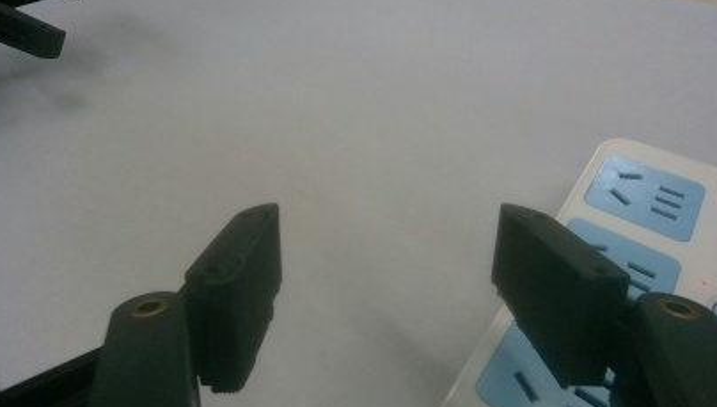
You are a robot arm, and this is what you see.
Relative to the camera, the power strip at (639,224) sits at a depth of 0.134 meters.
Measured from the camera, the closer of the spot at pixel (304,185) and the spot at pixel (393,70) is the spot at pixel (304,185).
Checking the spot at pixel (355,370) against the spot at pixel (377,135), the one with less depth is the spot at pixel (355,370).
The vector from the power strip at (639,224) to the spot at pixel (456,175) has a length of 0.081 meters.
